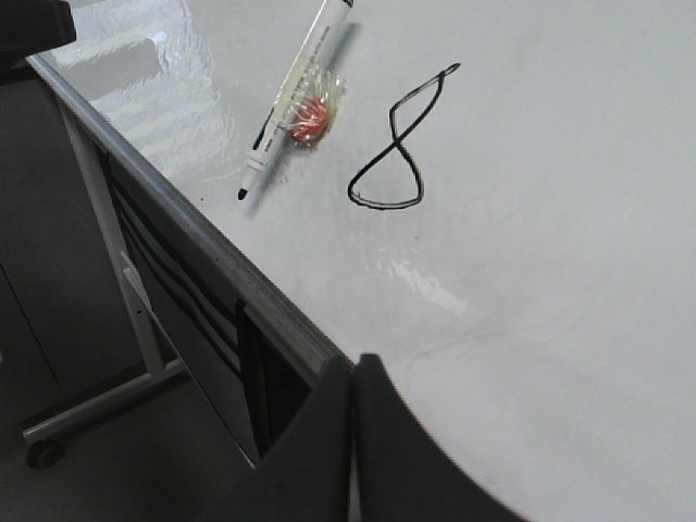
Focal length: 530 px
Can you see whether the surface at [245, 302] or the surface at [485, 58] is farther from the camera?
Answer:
the surface at [245, 302]
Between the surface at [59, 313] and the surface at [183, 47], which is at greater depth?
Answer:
the surface at [59, 313]
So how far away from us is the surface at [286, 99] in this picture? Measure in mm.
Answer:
315 millimetres
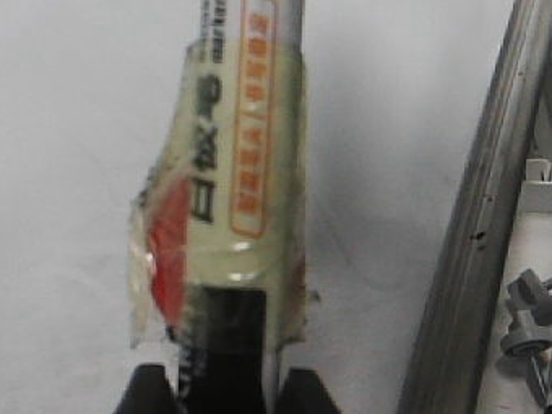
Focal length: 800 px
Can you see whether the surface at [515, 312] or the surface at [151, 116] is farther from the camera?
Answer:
the surface at [515, 312]
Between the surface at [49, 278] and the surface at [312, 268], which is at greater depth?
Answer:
the surface at [312, 268]
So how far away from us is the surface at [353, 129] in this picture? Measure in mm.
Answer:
276 millimetres
